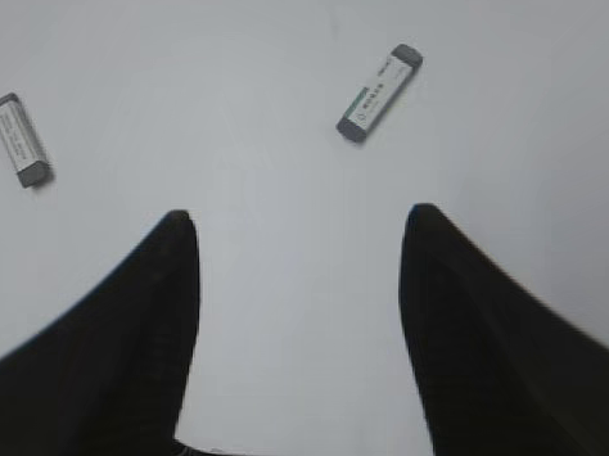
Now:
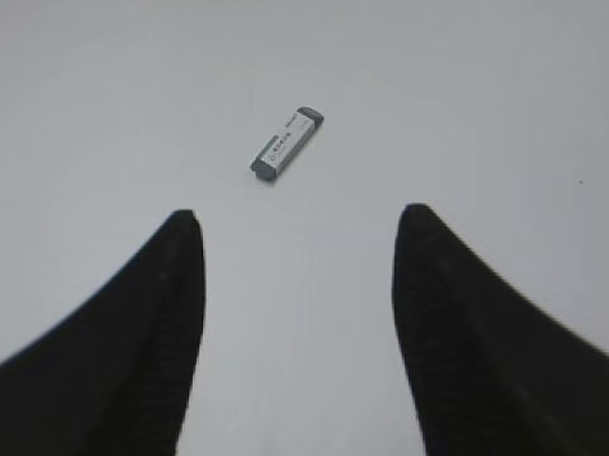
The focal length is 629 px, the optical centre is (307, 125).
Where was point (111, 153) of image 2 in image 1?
[177, 101]
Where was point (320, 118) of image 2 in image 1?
[419, 61]
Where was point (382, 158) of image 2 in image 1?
[493, 114]
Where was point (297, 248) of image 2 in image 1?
[391, 226]
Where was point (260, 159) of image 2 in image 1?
[347, 119]
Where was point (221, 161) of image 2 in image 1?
[302, 114]
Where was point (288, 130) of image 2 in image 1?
[380, 80]
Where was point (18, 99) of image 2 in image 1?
[69, 29]
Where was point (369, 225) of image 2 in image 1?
[475, 201]
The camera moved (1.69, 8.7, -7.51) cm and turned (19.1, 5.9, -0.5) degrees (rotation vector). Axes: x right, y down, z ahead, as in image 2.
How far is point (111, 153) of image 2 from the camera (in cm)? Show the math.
Match in image 1: (177, 101)
Lens distortion: small
Corrected for the turn = (177, 101) rotated by (-19.1, -5.9, 0.5) degrees = (99, 317)
Shift in y = 317 - 153 = 164 px
Pixels from centre = 317 - 125 = 192 px
Depth = (focal length * move down - pixels from centre * move ahead) / shift = (629 * 8.7 - 192 * (-7.51)) / 164 = (5472.3 - (-1441.92)) / 164 = 6914.22 / 164 = 42.2 cm
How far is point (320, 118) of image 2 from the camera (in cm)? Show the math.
Match in image 1: (419, 61)
Lens distortion: small
Corrected for the turn = (419, 61) rotated by (-19.1, -5.9, 0.5) degrees = (354, 274)
Shift in y = 274 - 118 = 156 px
Pixels from centre = 274 - 125 = 149 px
Depth = (focal length * move down - pixels from centre * move ahead) / shift = (629 * 8.7 - 149 * (-7.51)) / 156 = (5472.3 - (-1118.99)) / 156 = 6591.29 / 156 = 42.3 cm
